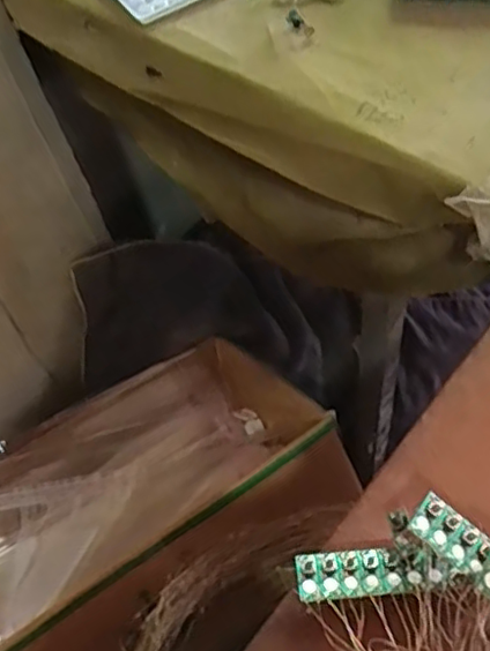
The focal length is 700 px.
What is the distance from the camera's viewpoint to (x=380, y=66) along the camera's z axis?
18.36 inches

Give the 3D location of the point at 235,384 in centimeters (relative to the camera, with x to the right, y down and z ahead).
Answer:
(-1.1, 7.2, 84.3)

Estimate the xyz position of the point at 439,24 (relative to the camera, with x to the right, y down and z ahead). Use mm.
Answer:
(137, -211, 487)

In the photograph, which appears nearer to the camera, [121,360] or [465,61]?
[465,61]

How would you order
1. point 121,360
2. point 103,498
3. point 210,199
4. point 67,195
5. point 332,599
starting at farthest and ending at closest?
point 121,360 → point 67,195 → point 210,199 → point 103,498 → point 332,599

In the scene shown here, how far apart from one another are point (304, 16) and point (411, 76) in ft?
0.314

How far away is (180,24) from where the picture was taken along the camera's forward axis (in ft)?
1.699

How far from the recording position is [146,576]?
1.890ft

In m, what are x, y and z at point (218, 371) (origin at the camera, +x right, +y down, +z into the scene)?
(-0.031, 0.056, 0.851)

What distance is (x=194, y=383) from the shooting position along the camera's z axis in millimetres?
860

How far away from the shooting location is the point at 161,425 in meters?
0.867

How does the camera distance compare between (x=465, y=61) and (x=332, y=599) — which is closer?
(x=332, y=599)

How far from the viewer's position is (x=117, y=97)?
0.662 metres

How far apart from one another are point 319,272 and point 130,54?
22.4 cm

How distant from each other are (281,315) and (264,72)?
419mm

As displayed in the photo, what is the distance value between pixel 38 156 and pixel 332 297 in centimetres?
35.8

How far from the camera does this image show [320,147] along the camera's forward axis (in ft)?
1.468

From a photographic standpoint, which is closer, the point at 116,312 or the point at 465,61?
the point at 465,61

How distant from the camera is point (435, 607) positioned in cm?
28.5

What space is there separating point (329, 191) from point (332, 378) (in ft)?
1.334

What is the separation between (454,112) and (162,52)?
220 millimetres

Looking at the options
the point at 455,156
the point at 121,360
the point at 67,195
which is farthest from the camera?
the point at 121,360

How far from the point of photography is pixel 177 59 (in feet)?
1.671
